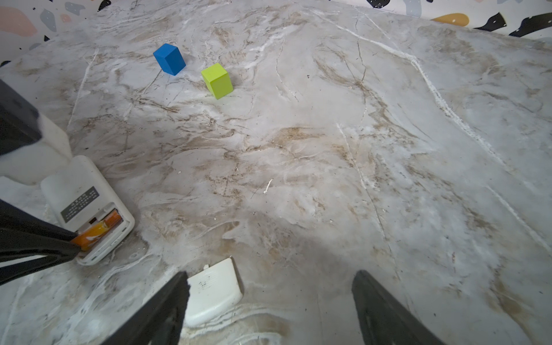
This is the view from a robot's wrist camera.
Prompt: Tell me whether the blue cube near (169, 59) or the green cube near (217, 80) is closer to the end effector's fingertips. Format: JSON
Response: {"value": "green cube"}

